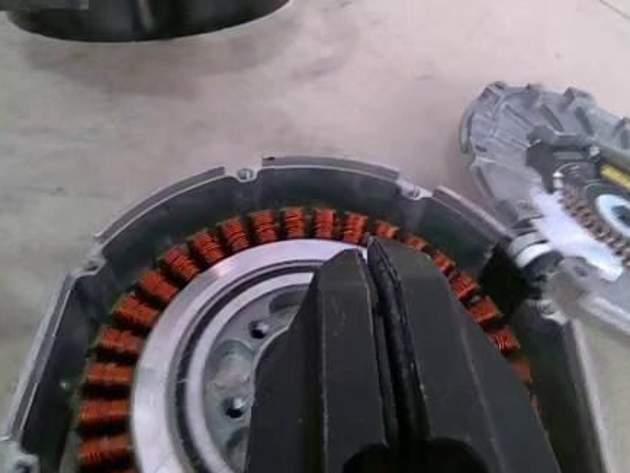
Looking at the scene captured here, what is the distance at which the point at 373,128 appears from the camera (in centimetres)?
16.5

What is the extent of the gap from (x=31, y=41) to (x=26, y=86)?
0.065 feet

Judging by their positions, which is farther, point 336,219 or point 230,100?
point 230,100

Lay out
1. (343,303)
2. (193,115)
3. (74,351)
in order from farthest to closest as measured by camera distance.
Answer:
1. (193,115)
2. (74,351)
3. (343,303)

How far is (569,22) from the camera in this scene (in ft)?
0.661

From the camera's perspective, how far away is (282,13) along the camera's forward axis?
19.0cm

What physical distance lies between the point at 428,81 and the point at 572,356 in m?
0.106

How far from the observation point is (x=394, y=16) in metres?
0.194

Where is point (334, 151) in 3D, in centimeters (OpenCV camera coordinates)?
(0.6, -2.4, 15.9)

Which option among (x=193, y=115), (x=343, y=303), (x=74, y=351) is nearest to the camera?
(x=343, y=303)

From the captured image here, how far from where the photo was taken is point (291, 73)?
17.4 cm

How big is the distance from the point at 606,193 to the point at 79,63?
0.151 m

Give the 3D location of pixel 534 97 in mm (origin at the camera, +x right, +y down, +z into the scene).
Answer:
(59, -37, 151)

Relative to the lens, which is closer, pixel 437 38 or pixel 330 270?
pixel 330 270

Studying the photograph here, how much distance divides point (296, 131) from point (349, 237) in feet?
0.184

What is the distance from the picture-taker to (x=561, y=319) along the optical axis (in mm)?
102

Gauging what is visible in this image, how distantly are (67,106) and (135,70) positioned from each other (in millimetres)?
23

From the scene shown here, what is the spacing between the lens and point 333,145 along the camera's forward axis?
0.525 feet

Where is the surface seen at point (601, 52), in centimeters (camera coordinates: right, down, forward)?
(9.9, -6.3, 19.3)

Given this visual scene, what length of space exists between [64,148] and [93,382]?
7.8 centimetres

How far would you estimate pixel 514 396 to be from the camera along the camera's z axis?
2.46 inches

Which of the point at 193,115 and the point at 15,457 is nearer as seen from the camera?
the point at 15,457

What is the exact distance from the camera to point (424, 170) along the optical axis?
6.21 inches
